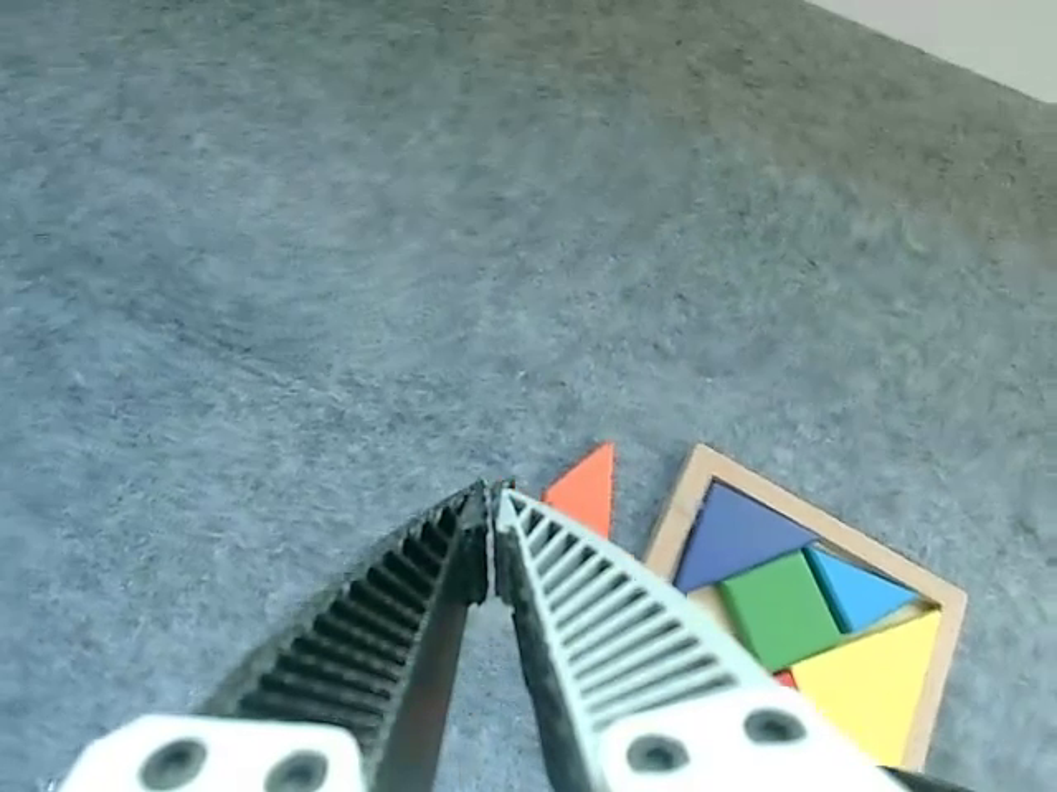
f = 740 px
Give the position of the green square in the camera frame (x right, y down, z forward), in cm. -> (9.2, 7.6, 27.7)
